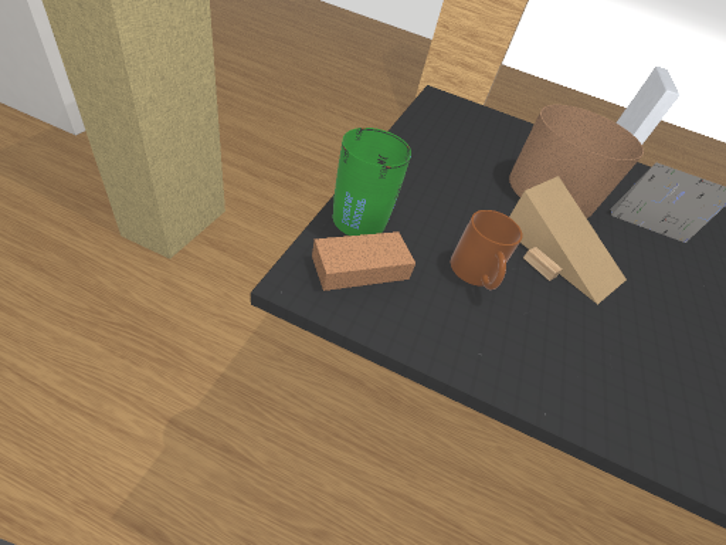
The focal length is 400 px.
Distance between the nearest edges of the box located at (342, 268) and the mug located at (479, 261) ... 3.1 in
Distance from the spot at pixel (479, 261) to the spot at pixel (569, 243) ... 7.6 in
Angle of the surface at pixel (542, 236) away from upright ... 1 degree
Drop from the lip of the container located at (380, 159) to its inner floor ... 5.3 in
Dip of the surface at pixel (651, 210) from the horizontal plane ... 90 degrees
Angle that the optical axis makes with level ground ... 46 degrees
